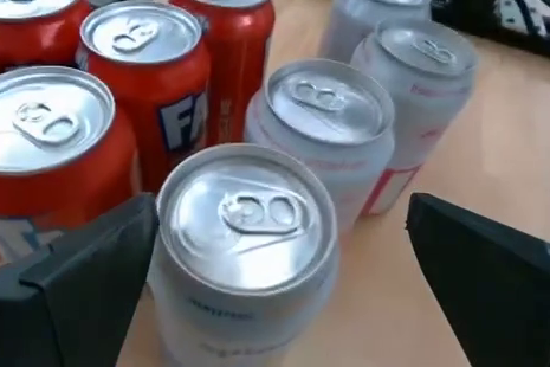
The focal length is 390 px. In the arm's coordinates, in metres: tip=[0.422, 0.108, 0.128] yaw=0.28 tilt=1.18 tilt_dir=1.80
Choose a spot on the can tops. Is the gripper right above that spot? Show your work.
Can tops: at (247, 212)
Spot straight below the gripper: (281, 230)
Error right in the image ≈ -0.009 m
Error up in the image ≈ 0.006 m
Image right, in the arm's axes = (cos(yaw), sin(yaw)) = (cos(0.28), sin(0.28)) = (0.961, 0.276)
Image up, in the arm's axes = (-sin(yaw), cos(yaw)) = (-0.276, 0.961)
Move = error right * image right + error up * image up = -0.009 * (0.961, 0.276) + 0.006 * (-0.276, 0.961) = (-0.010, 0.003) m
Target = tip + move = (0.422, 0.108) + (-0.010, 0.003) = (0.412, 0.111) m
Distance to move = sqrt((-0.010)^2 + 0.003^2) = 0.010 m
Lined up (within 0.02 m)? 0.010 < 0.02, so yes
